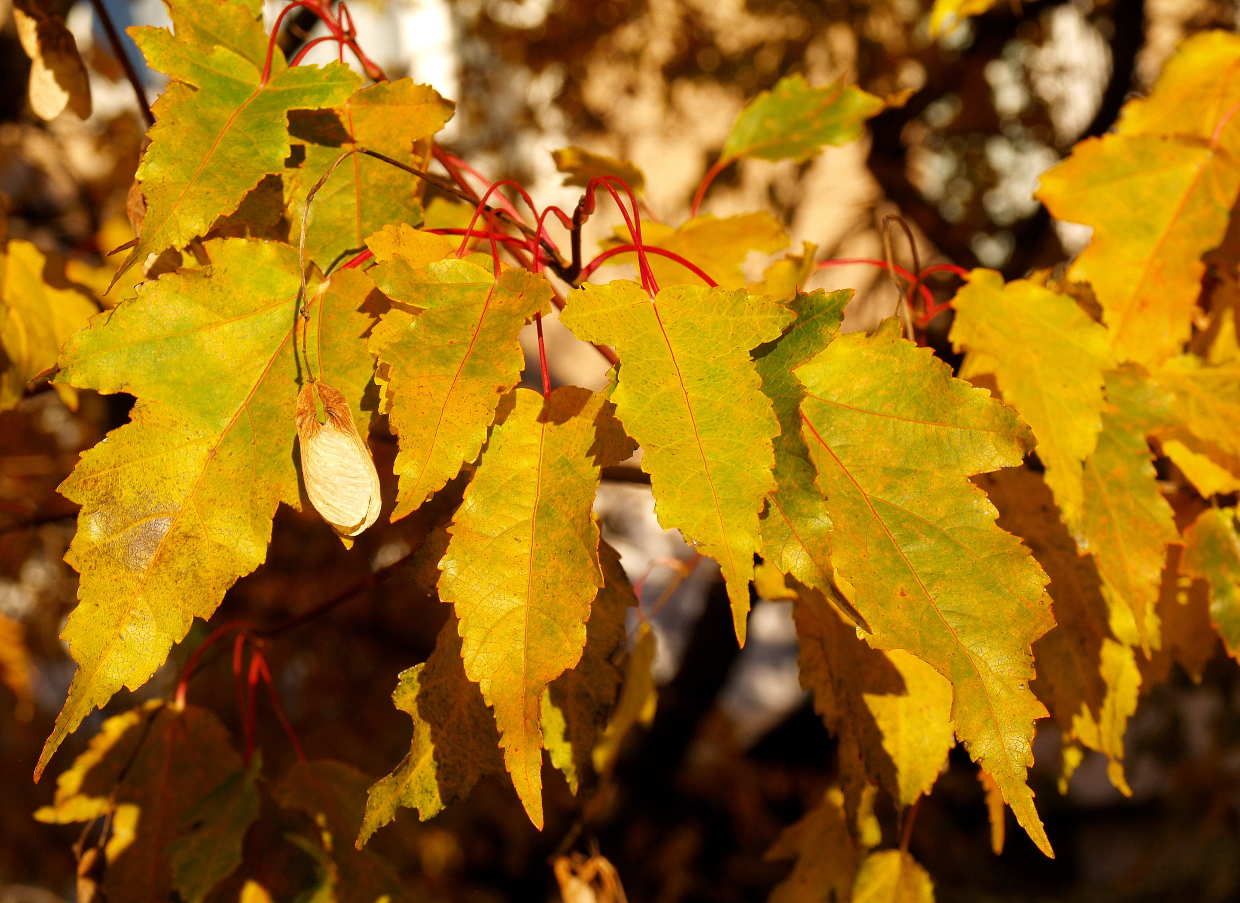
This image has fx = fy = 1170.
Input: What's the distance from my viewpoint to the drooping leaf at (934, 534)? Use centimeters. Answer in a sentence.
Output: Relative to the camera, the drooping leaf at (934, 534) sits at a depth of 17.4 cm.
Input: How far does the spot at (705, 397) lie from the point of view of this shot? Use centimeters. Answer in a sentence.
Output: In camera coordinates, the spot at (705, 397) has a depth of 16.2 cm.
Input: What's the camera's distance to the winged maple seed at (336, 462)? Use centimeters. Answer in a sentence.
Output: The estimated depth of the winged maple seed at (336, 462) from the camera is 16.8 cm.
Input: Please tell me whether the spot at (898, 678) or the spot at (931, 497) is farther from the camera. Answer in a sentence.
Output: From the camera's viewpoint, the farther of the spot at (898, 678) and the spot at (931, 497) is the spot at (898, 678).
